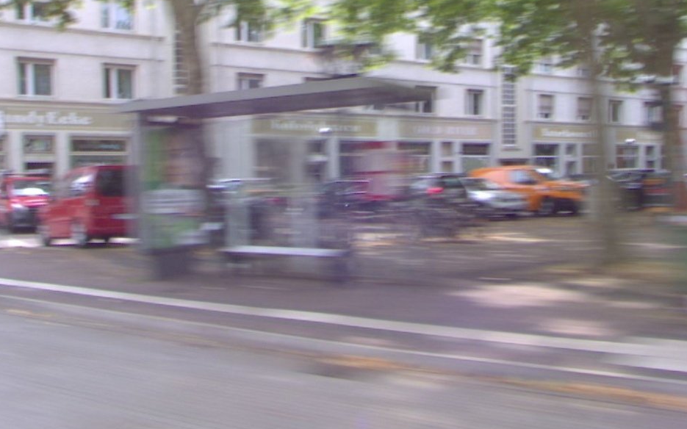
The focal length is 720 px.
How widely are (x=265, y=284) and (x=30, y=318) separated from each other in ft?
9.87

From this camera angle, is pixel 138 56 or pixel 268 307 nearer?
pixel 268 307

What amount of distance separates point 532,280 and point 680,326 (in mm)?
3042

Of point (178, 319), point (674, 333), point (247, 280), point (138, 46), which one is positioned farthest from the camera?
point (138, 46)

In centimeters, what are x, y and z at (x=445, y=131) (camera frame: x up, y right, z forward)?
(478, 603, 4280)

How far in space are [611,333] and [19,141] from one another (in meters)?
28.2

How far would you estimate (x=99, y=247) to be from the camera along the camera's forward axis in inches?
633

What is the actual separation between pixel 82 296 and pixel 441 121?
35.1 metres

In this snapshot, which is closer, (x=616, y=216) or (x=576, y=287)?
(x=576, y=287)

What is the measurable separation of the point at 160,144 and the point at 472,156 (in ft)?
117

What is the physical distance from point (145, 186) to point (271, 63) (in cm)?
2680

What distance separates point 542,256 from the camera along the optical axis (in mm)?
12919

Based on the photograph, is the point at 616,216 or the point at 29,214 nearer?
the point at 616,216

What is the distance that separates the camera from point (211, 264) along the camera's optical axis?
39.7ft

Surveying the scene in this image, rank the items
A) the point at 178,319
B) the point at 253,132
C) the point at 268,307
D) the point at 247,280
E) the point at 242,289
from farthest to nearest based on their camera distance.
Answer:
the point at 253,132 → the point at 247,280 → the point at 242,289 → the point at 268,307 → the point at 178,319

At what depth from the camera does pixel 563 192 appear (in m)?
24.0

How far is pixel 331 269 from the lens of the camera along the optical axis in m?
11.3

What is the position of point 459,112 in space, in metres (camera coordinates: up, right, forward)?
(5.93, 6.94, 43.41)

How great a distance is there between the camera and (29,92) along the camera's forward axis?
98.5 ft

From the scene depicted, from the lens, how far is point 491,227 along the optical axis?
20791mm

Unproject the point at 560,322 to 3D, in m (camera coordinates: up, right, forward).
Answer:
(-1.01, 2.14, 7.19)

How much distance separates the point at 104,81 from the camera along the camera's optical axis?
31569mm

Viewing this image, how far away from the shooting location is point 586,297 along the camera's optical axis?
8.36 m
